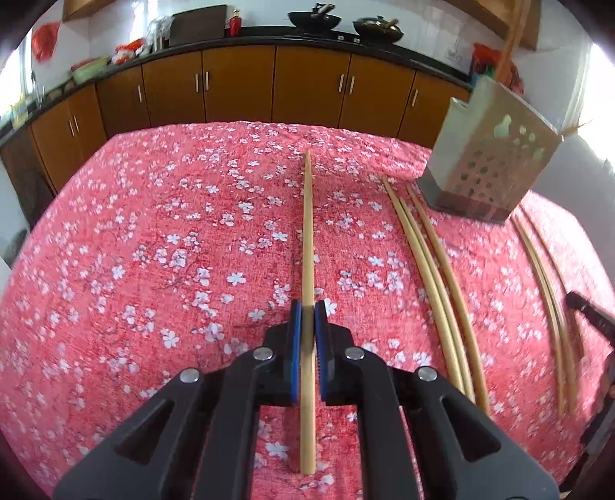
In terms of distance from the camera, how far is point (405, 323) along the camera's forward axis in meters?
0.13

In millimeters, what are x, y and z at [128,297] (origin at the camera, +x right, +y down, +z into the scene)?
(-115, 30, 119)

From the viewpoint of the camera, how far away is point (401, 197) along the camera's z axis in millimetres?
210

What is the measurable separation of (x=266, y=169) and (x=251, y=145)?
0.182 feet

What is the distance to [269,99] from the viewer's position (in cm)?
106.3

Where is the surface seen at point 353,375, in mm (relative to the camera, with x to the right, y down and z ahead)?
(16, 42, 71)

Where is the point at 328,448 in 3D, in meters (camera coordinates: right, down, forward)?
(0.011, 0.096, 0.085)

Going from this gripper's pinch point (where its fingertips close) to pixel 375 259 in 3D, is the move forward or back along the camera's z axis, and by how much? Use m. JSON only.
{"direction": "forward", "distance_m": 0.032}

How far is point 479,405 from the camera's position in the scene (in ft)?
0.31

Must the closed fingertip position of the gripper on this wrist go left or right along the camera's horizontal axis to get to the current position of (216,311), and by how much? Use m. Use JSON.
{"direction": "left", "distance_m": 0.051}

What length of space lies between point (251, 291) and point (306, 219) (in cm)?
6.8

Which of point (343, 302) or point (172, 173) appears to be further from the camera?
point (172, 173)

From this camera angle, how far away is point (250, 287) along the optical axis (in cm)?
13.8

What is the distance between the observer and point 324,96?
1.07 m

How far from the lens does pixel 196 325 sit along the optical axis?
11.8 cm

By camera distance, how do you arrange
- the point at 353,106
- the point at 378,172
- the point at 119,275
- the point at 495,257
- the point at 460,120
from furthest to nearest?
the point at 353,106, the point at 378,172, the point at 495,257, the point at 460,120, the point at 119,275

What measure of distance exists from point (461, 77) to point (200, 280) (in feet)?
7.54

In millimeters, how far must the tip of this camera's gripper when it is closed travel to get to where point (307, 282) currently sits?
19

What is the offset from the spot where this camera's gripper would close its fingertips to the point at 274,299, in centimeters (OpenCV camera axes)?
(-1.9, -0.7, 0.4)

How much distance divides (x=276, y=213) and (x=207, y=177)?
82mm

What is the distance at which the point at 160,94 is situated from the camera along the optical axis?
0.92 m

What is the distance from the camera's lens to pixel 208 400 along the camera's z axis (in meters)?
0.06

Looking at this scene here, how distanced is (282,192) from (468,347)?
0.618ft

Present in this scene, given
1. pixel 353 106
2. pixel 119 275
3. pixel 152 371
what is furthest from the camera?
pixel 353 106

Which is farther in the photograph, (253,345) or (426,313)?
(426,313)

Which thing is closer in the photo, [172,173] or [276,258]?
[276,258]

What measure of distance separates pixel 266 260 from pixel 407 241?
0.11 metres
